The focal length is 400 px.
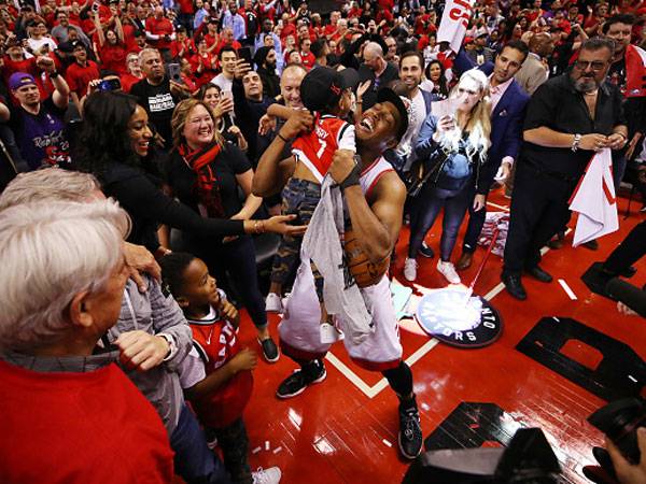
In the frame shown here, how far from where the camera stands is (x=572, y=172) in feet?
11.0

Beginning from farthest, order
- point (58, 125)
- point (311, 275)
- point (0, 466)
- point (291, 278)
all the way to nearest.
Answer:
1. point (58, 125)
2. point (291, 278)
3. point (311, 275)
4. point (0, 466)

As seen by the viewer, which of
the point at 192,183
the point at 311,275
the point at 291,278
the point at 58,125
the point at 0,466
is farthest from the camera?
the point at 58,125

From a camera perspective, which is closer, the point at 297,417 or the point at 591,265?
the point at 297,417

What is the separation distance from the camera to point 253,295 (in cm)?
302

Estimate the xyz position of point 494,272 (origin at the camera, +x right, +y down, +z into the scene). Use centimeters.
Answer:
(186, 33, 429)

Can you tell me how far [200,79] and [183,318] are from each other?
6.43 m

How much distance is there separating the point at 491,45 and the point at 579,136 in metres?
9.77

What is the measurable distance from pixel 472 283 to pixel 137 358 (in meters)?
3.50

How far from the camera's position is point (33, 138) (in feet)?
12.9

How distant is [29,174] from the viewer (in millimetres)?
1406

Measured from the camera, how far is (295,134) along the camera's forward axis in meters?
2.05

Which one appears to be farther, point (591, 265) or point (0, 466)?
point (591, 265)

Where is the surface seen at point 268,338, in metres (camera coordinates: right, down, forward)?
(-0.44, 0.78, 3.22)

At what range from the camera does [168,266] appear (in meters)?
1.88

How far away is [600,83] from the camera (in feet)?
10.1

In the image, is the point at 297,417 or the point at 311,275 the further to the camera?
the point at 297,417

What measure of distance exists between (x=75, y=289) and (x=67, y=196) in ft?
1.62

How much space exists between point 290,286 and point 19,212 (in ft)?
9.29

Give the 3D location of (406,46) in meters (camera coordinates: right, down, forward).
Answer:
(1.28, -2.99, 6.07)

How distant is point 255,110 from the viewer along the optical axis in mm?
4090

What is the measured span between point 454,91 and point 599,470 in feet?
9.43

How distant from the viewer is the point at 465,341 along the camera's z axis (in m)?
3.30
